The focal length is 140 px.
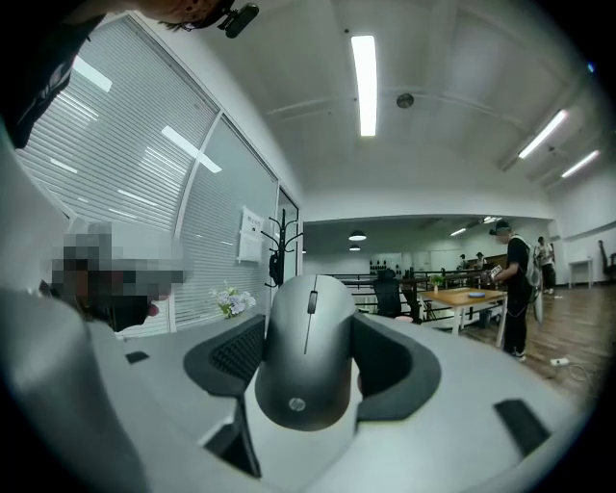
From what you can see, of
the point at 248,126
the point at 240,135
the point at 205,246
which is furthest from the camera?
the point at 248,126

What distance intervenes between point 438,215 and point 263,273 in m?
3.176

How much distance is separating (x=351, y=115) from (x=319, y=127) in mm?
608

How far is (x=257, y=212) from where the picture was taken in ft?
4.581

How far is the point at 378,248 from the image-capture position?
4.909 meters

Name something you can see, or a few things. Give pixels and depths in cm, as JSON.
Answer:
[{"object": "mouse", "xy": [306, 358], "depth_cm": 7.4}]

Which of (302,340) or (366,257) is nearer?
(302,340)

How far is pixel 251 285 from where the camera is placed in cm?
125.6

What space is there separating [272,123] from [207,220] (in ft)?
5.782

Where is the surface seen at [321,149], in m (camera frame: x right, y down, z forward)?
(0.265, -1.954, 2.659)

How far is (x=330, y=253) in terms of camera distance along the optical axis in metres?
5.351

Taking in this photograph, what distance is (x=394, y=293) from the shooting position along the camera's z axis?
6.235 ft

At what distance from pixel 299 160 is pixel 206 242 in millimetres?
2567

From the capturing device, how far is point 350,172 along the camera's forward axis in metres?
2.760

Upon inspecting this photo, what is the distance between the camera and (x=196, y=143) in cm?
70.2

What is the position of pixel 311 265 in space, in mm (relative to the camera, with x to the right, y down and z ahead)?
(89, 768, 5445)

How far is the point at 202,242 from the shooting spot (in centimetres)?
80.9

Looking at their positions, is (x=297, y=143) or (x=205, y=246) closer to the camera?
(x=205, y=246)
